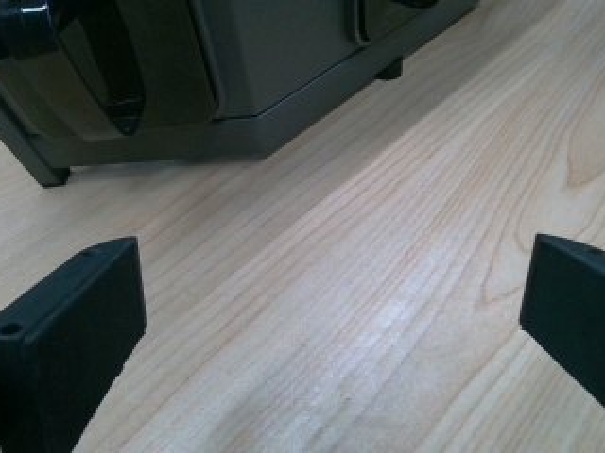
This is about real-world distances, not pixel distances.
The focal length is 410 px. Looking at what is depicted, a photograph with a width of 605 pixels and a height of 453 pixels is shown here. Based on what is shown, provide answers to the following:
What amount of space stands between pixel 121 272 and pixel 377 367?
67 mm

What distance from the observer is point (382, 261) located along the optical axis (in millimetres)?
129

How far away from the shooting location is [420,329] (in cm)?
11.3

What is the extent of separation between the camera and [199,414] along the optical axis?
0.337ft

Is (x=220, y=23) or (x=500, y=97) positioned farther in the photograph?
(x=500, y=97)

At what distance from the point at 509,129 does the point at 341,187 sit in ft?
0.244

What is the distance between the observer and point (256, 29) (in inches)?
4.94

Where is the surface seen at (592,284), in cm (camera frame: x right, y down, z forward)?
(5.0, 1.0, 7.2)

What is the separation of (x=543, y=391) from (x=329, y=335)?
5.3cm

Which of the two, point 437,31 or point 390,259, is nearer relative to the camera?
point 390,259

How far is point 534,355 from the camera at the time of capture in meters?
0.105

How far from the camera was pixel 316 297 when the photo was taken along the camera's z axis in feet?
0.403

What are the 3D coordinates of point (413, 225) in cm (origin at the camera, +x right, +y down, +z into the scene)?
(3.7, 0.0, 13.8)

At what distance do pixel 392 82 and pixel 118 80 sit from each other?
129mm

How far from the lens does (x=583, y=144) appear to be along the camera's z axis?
0.157m

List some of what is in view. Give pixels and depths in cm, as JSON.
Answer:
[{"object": "black knob", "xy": [33, 31], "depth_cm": 9.0}]

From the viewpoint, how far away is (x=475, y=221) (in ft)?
0.447

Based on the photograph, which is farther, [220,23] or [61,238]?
[61,238]
